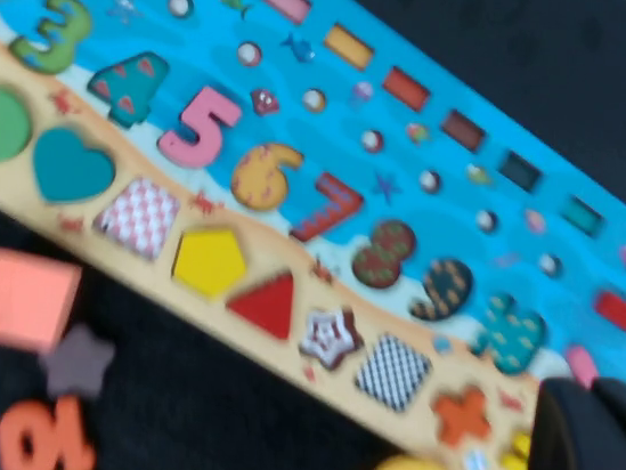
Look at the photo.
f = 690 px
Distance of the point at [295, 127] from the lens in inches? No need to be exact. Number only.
14
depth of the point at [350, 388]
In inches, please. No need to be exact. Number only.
15
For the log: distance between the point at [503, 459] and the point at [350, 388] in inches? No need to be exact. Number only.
4
